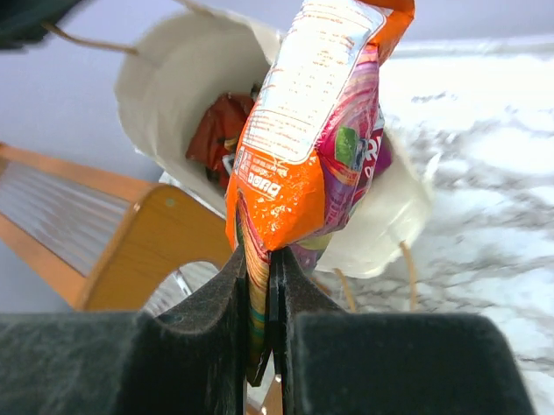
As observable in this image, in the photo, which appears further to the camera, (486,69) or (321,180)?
(486,69)

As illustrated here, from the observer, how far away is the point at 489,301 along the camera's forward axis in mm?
364

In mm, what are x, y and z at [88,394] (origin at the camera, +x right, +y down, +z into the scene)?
(-16, 16, 30)

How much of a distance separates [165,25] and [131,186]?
0.140 m

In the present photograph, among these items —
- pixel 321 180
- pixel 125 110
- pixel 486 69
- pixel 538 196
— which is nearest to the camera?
pixel 321 180

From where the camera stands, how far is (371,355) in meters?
0.032

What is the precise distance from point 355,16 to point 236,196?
0.075 meters

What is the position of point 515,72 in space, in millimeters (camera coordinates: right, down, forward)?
(328, -186, 466)

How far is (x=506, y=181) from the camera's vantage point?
0.409 metres

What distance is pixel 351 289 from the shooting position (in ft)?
1.476

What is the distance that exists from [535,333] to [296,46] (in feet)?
1.218

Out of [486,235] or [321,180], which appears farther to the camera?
[486,235]

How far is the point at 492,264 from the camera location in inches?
14.87

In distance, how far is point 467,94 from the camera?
0.489 metres

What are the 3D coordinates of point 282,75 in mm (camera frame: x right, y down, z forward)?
(2, -46, 120)

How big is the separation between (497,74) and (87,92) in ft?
2.372

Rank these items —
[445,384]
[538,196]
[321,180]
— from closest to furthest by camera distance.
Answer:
[445,384] < [321,180] < [538,196]

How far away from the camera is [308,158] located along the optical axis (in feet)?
0.361

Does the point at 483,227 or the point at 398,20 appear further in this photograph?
the point at 483,227

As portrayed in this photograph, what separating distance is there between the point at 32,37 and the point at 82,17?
0.516 m

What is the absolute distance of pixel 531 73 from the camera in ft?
1.488

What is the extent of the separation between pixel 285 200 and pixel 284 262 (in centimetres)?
2.2

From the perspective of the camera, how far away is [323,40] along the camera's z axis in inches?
4.61
